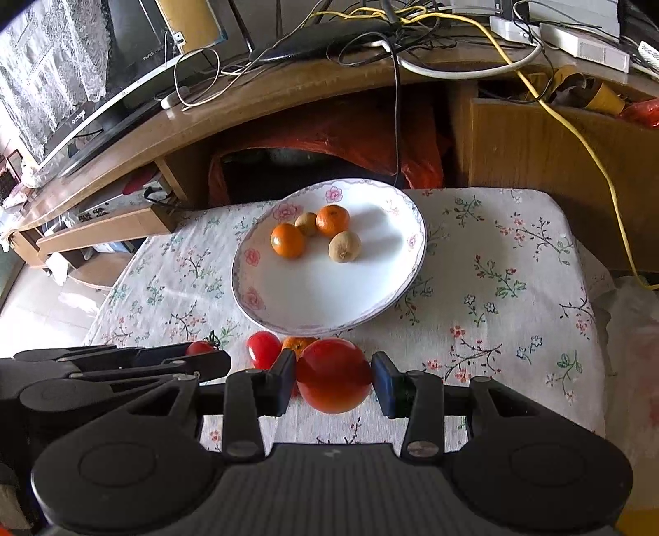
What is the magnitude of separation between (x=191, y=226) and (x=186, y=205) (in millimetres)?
52

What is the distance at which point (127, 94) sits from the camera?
0.452 metres

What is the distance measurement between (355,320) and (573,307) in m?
0.183

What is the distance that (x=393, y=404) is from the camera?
0.096 m

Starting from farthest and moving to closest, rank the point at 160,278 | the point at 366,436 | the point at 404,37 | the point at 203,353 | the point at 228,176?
the point at 228,176 → the point at 160,278 → the point at 404,37 → the point at 366,436 → the point at 203,353

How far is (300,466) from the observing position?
0.052 metres

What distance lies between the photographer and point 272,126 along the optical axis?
1.349 feet

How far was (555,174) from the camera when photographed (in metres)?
0.250

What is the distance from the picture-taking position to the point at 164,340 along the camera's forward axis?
0.303 meters

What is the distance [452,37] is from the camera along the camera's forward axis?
28.9 centimetres

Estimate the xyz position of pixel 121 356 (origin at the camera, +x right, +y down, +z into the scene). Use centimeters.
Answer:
(-14.3, 4.8, 16.8)

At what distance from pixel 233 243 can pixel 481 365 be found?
1.015ft

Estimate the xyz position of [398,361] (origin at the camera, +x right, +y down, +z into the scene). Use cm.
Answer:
(5.1, 5.8, 22.7)

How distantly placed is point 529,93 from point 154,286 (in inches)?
19.58

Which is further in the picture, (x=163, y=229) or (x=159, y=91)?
(x=159, y=91)

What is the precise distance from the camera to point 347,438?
0.669 feet

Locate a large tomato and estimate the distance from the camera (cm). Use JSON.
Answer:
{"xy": [332, 374], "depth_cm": 13.2}

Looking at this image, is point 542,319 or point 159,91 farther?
point 159,91
